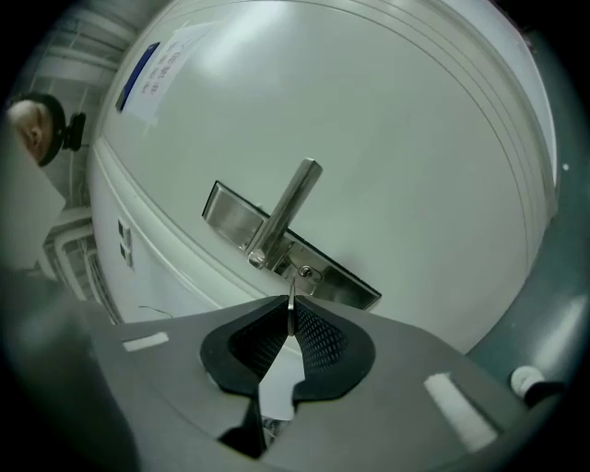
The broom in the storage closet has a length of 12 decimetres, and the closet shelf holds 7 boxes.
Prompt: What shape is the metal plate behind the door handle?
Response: The plate is a long, narrow rectangle.

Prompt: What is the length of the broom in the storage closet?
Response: The broom is 12 decimetres long.

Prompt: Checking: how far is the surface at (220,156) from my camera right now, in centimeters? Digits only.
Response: 18.1

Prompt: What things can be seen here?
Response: Door, handle with metal plate, lock, paper sign, wall switches, part of a person, gripper

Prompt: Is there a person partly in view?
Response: Yes, part of a person's face shows at the left edge.

